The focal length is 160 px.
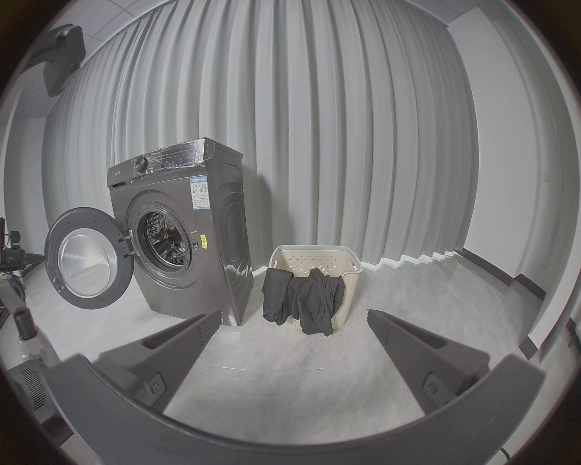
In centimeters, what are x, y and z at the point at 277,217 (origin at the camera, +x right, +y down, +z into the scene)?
(-9.1, -9.8, 107.5)

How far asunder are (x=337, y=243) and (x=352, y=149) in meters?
0.689

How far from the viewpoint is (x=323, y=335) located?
0.665 m

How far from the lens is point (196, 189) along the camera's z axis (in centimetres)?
47.7

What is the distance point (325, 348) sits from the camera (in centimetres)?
59.6

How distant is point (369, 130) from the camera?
0.881m

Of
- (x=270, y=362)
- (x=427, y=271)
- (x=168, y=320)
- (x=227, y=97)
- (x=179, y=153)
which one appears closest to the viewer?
(x=179, y=153)

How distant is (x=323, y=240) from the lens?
45.37 inches

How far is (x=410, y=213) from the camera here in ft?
3.524

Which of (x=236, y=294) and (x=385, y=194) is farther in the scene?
(x=385, y=194)

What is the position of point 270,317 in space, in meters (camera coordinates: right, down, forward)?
(-0.080, 0.341, 0.576)

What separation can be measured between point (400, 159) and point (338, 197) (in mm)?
601

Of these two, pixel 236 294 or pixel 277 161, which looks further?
pixel 277 161

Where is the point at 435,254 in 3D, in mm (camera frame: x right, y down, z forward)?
(1487, 231, 1254)

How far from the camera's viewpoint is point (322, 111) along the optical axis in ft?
2.825

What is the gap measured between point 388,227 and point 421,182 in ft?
1.554

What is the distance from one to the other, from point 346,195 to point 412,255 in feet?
2.950

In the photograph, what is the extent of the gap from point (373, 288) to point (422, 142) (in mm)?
1196

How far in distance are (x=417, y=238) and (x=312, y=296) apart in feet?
4.028

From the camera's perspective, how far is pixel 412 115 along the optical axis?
32.32 inches

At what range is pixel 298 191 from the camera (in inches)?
41.50

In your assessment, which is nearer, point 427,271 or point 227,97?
point 227,97

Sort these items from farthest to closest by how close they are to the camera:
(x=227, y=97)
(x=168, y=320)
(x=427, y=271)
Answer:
(x=427, y=271) > (x=227, y=97) > (x=168, y=320)
